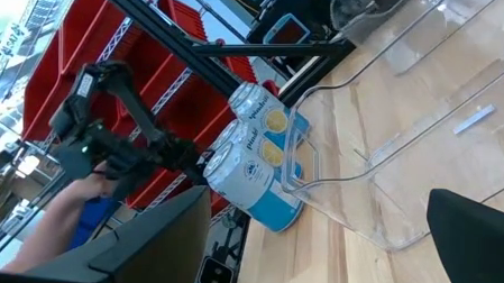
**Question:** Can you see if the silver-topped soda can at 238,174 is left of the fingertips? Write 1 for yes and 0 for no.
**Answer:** 1

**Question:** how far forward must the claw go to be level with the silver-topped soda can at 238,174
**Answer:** 0.286 m

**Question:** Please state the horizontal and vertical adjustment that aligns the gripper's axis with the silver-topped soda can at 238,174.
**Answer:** left 0.067 m, then down 0.136 m

